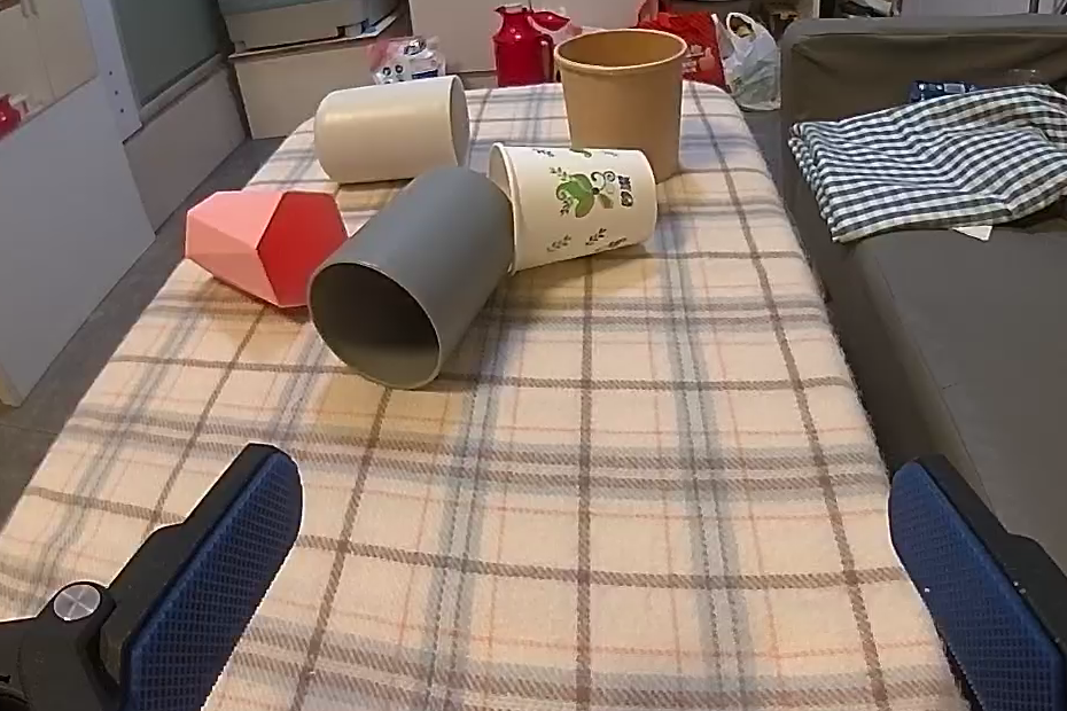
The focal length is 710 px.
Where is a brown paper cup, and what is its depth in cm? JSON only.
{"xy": [618, 98], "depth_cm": 42.8}
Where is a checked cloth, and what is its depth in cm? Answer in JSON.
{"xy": [976, 155], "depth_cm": 82.8}
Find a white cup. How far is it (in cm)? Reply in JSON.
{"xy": [395, 126], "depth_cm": 45.9}
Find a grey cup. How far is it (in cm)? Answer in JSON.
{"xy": [409, 278], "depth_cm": 28.4}
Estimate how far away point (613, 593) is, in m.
0.221
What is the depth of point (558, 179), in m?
0.358
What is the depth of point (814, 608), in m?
0.209
